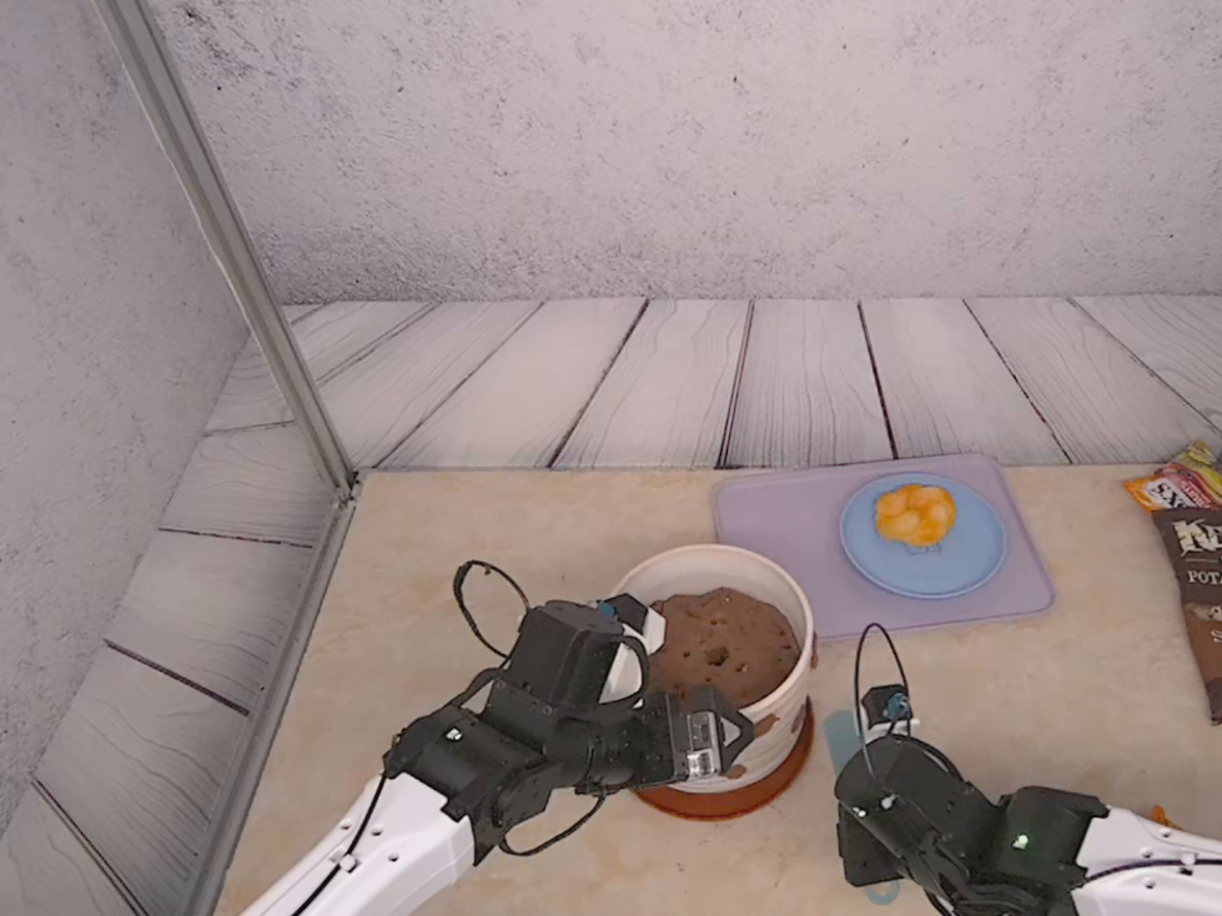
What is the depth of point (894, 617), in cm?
107.7
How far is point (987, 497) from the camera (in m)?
1.184
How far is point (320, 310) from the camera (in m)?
1.089
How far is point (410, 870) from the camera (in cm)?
49.5
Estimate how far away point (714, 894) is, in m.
0.887
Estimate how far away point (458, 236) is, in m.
1.020
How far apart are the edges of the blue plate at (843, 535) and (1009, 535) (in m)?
0.199
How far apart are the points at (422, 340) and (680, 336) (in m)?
0.307
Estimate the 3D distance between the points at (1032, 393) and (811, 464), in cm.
29.5
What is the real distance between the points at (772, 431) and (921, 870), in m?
0.693
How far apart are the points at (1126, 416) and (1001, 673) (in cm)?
40.8
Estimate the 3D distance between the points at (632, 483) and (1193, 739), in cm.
71.8
